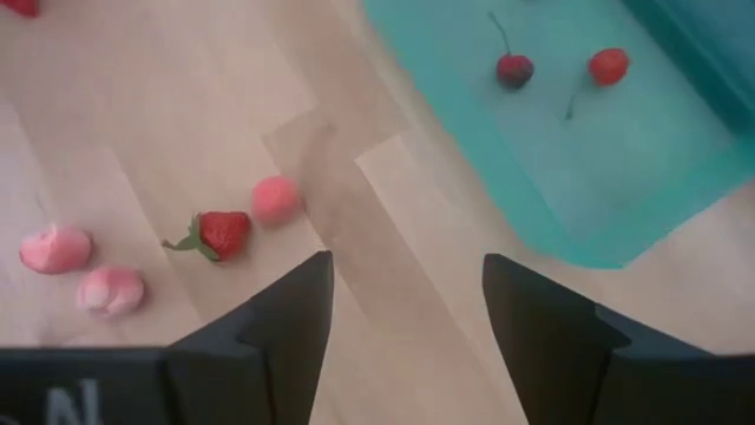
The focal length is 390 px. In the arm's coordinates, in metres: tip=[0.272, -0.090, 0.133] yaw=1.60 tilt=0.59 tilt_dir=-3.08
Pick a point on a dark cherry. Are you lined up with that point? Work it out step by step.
Dark cherry: at (513, 71)
Spot straight below the gripper: (397, 290)
Gap right in the picture ~ 0.080 m
Gap up in the picture ~ 0.148 m
Picture right, in the arm's axes = (cos(yaw), sin(yaw)) = (cos(1.60), sin(1.60)) = (-0.029, 1.000)
Picture up, in the arm's axes = (-sin(yaw), cos(yaw)) = (-1.000, -0.029)
Move = gap right * picture right + gap up * picture up = 0.080 * (-0.029, 1.000) + 0.148 * (-1.000, -0.029) = (-0.150, 0.076) m
Target = tip + move = (0.272, -0.090) + (-0.150, 0.076) = (0.122, -0.014) m
Length of the move = sqrt((-0.150)**2 + 0.076**2) = 0.168 m
Lined up (within 0.02 m)? 0.168 >= 0.02, so no
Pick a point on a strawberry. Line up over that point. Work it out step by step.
Strawberry: at (221, 231)
Spot straight below the gripper: (397, 290)
Gap right in the picture ~ -0.108 m
Gap up in the picture ~ 0.033 m
Picture right, in the arm's axes = (cos(yaw), sin(yaw)) = (cos(1.60), sin(1.60)) = (-0.029, 1.000)
Picture up, in the arm's axes = (-sin(yaw), cos(yaw)) = (-1.000, -0.029)
Move = gap right * picture right + gap up * picture up = -0.108 * (-0.029, 1.000) + 0.033 * (-1.000, -0.029) = (-0.030, -0.109) m
Target = tip + move = (0.272, -0.090) + (-0.030, -0.109) = (0.242, -0.199) m
Length of the move = sqrt((-0.030)**2 + (-0.109)**2) = 0.113 m
Already lined up (within 0.02 m)? 0.113 >= 0.02, so no
